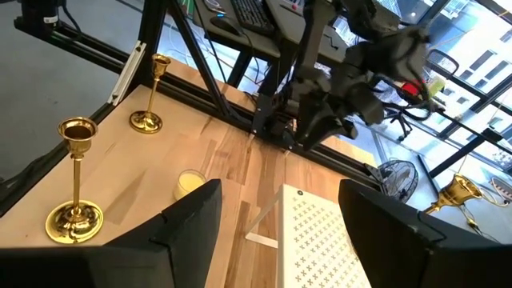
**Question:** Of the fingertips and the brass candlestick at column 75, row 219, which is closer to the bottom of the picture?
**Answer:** the brass candlestick at column 75, row 219

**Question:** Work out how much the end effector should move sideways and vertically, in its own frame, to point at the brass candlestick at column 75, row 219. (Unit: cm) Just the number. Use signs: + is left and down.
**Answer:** [+26.9, +16.8]

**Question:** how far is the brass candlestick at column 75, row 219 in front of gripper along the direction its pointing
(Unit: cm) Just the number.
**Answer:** 20.1

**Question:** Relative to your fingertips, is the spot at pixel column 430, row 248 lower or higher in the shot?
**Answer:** lower

